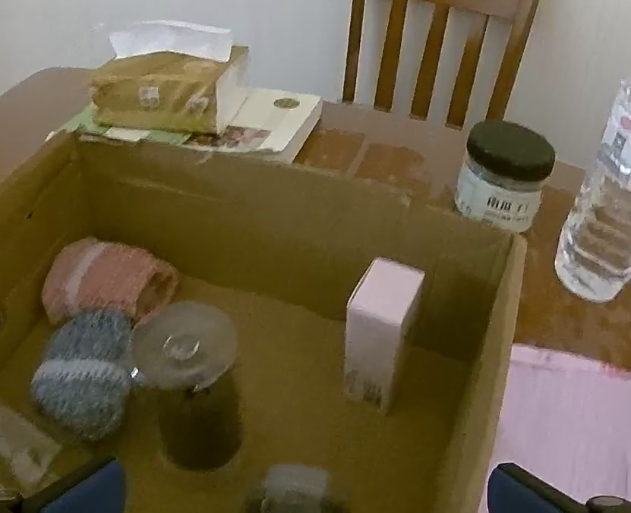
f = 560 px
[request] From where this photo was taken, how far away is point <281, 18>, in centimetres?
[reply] 125.4
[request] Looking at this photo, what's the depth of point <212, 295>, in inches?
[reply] 15.0
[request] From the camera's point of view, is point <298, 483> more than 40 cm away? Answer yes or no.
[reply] no
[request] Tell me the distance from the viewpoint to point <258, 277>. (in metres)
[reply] 0.372
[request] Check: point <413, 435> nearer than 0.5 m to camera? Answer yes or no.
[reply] yes
